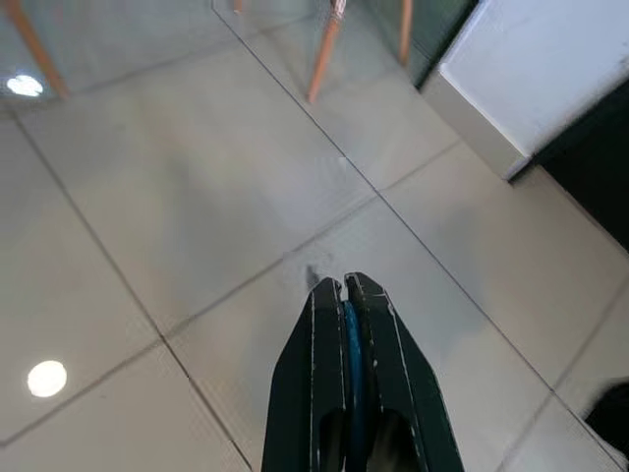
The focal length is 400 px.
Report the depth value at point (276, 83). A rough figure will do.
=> That's 1086 mm.
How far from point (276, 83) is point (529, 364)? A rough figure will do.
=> 943 mm
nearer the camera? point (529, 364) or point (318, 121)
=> Point (529, 364) is closest.
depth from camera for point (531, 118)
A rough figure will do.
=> It's 990 mm away.
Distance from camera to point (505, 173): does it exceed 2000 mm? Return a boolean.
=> false
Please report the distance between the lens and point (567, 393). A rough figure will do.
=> It's 900 mm away.
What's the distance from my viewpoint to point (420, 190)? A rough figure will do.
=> It's about 1046 mm away.
